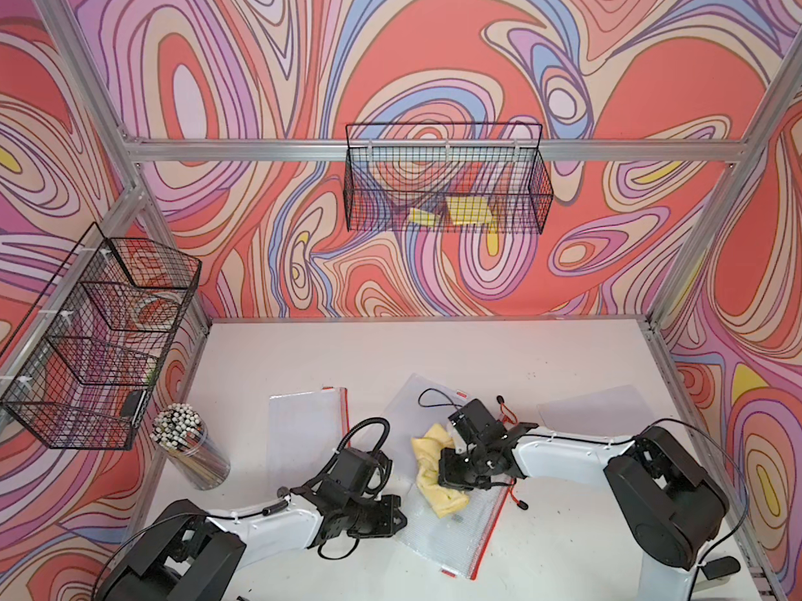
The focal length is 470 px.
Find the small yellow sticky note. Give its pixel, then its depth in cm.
(421, 216), 83.9 cm
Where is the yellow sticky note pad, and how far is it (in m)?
(464, 209), 0.915 m
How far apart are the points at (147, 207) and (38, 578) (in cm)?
69.5
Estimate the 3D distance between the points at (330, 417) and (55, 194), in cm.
61.8
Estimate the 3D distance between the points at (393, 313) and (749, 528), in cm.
91.1
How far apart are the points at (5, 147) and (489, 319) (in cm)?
100.4
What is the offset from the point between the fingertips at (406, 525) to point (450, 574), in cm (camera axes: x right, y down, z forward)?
7.8, 7.1, -4.3
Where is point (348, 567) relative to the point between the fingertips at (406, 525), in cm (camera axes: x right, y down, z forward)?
-10.3, 6.4, -3.1
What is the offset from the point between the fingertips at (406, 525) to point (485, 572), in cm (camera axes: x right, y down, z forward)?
14.1, 7.2, -3.5
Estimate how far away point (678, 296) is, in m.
1.180
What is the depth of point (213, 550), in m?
0.453
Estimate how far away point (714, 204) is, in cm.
99.7
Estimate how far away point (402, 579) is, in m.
0.839
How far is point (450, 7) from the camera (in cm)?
76.7
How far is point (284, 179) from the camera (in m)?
0.980
